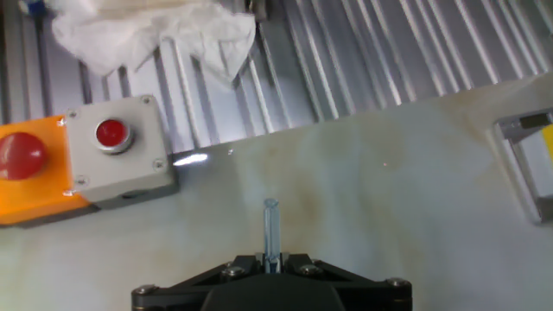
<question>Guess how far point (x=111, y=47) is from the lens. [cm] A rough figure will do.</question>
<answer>43cm.</answer>
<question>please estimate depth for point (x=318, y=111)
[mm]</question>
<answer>440mm.</answer>
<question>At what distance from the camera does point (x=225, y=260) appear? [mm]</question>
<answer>374mm.</answer>
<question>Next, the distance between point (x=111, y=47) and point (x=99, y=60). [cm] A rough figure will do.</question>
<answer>2cm.</answer>
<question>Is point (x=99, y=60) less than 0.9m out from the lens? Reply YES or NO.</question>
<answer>YES.</answer>
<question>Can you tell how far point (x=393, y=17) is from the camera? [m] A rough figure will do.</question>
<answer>0.50m.</answer>
